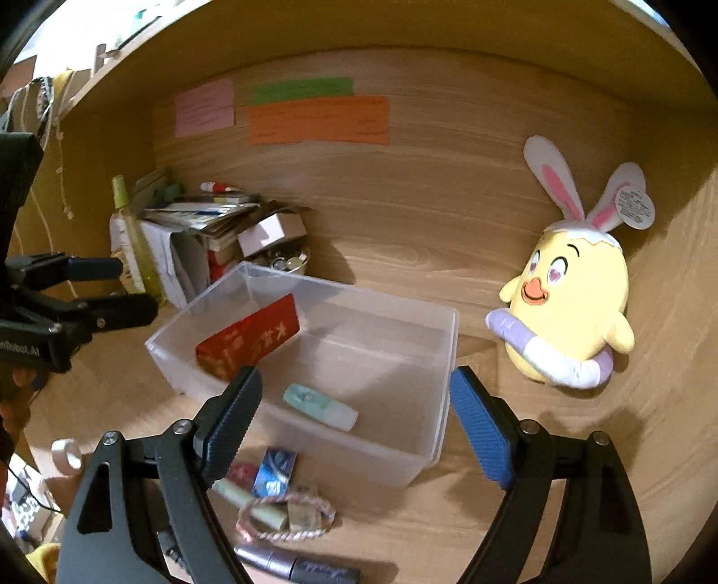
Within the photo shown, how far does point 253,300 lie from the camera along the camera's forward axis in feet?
1.141

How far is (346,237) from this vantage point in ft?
1.293

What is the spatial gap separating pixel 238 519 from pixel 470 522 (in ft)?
0.590

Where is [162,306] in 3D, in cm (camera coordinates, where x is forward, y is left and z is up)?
(37.1, 30.7, -1.3)

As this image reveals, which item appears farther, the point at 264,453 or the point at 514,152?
the point at 514,152

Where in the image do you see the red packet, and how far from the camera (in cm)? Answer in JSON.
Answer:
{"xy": [249, 343], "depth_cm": 26.9}

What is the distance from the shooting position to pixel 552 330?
20.8cm

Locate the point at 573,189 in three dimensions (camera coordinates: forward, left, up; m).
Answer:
(0.218, -0.246, 0.121)

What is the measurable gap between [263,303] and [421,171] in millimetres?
264

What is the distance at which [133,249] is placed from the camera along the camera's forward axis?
0.302 meters

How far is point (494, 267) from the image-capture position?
34.7 cm

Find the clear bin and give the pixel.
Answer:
[442, 359]

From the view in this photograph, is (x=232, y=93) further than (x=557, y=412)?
Yes

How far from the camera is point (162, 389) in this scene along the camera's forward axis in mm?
248

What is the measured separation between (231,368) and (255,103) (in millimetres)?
359

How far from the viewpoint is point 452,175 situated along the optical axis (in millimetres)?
302

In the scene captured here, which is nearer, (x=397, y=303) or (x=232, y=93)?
(x=397, y=303)

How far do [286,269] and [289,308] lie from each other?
71 mm

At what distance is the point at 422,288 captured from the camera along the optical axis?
0.400 metres
